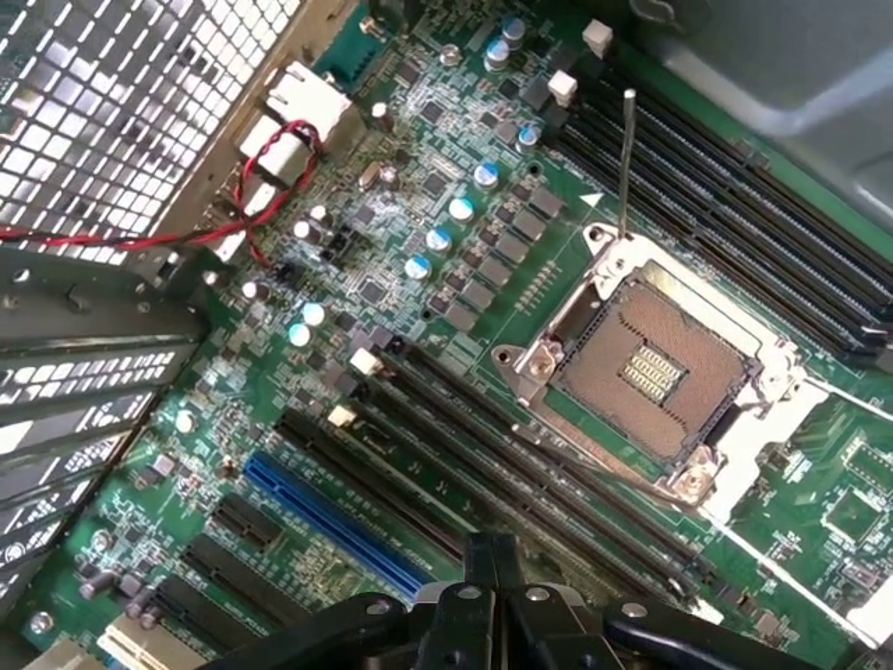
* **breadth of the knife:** No knife in this image.
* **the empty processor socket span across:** 5.8 cm.
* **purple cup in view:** No.
